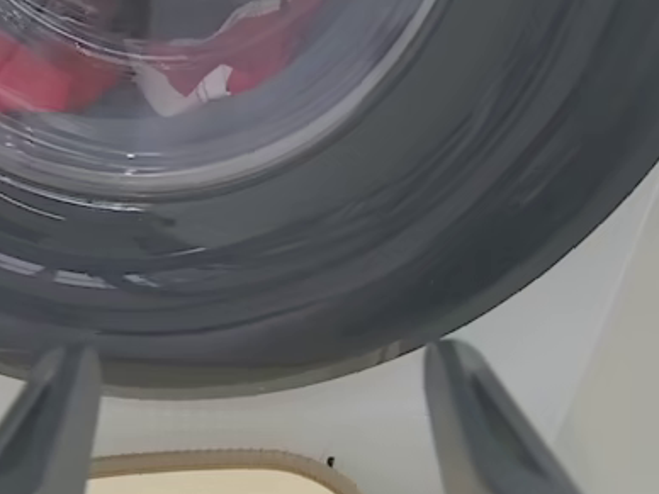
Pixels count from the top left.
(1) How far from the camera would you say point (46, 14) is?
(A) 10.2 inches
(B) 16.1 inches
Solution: (B) 16.1 inches
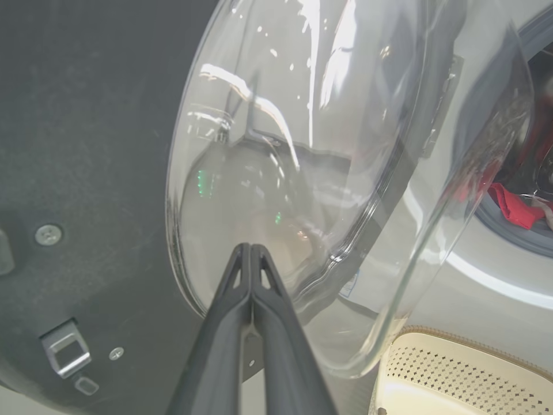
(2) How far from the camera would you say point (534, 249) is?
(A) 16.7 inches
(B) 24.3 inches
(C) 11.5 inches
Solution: (A) 16.7 inches
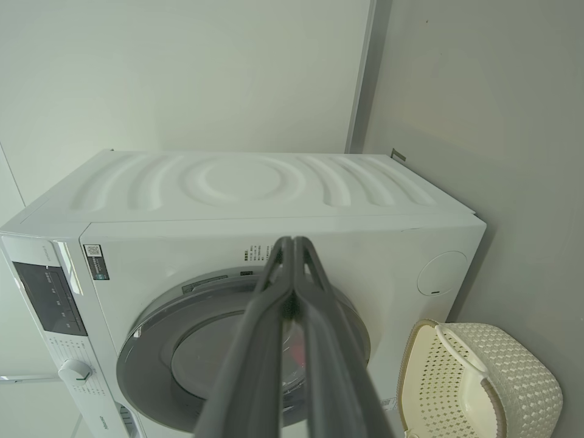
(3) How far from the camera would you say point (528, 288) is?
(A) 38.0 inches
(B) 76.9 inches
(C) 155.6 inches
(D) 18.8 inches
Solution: (D) 18.8 inches
